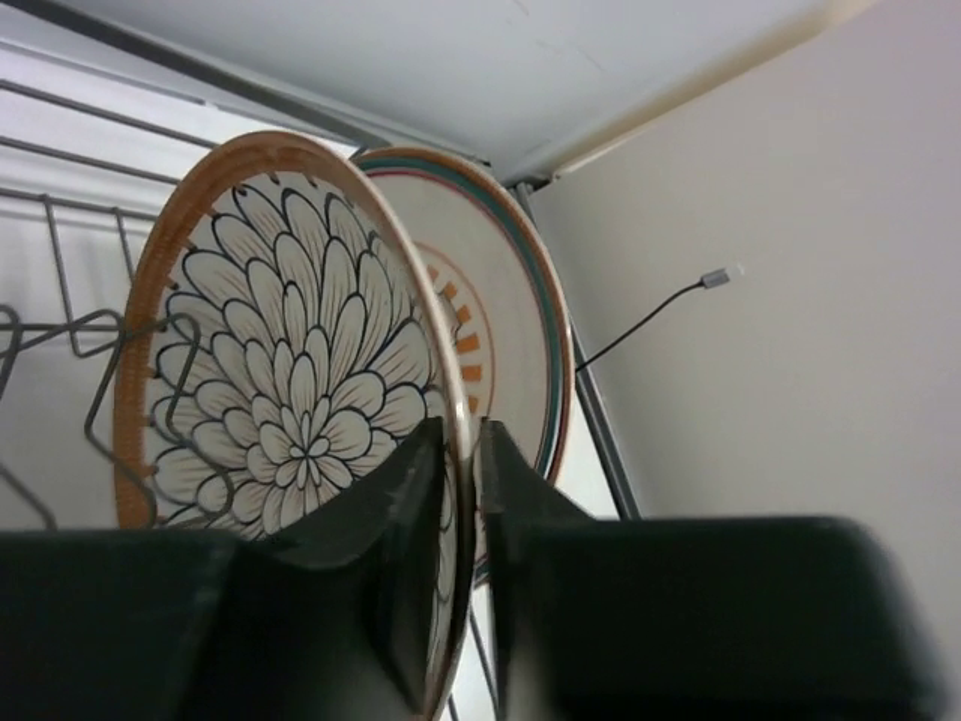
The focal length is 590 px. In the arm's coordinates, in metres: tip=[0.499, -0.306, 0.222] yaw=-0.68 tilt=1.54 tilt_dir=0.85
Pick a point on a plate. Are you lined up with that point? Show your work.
Plate: pixel (478, 244)
Spot straight below the gripper: (94, 583)
Error right in the picture ≈ 0.034 m
Error up in the picture ≈ 0.115 m
Picture right, in the arm's axes = (cos(yaw), sin(yaw)) = (cos(-0.68), sin(-0.68)) = (0.778, -0.629)
Picture up, in the arm's axes = (-sin(yaw), cos(yaw)) = (0.629, 0.778)
Move = error right × picture right + error up × picture up = 0.034 × (0.778, -0.629) + 0.115 × (0.629, 0.778) = (0.099, 0.068) m
New position = tip + move = (0.499, -0.306) + (0.099, 0.068) = (0.598, -0.238) m
Distance to move = √(0.099² + 0.068²) = 0.120 m
Lined up (within 0.02 m)? 0.120 ≥ 0.02, so no
